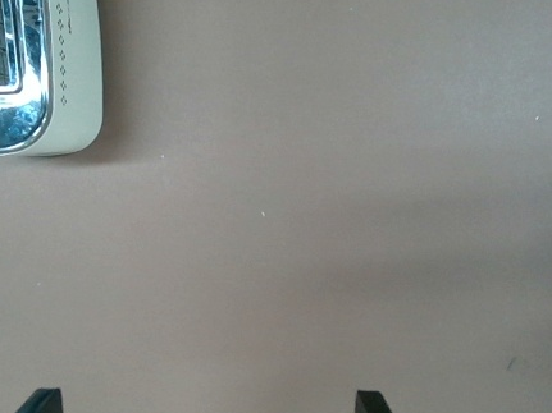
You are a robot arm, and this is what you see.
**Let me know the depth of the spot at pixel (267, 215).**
Roughly 59.5 cm from the viewpoint.

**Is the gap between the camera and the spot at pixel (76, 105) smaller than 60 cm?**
Yep.

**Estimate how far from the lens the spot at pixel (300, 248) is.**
Approximately 59.9 cm.

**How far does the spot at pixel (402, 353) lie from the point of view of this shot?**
61.4 cm from the camera.

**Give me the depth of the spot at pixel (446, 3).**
Somewhere near 58.6 cm.

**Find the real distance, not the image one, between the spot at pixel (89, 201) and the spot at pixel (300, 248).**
Estimated: 26.0 cm.

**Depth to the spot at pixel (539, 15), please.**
The camera is 59.2 cm from the spot at pixel (539, 15).

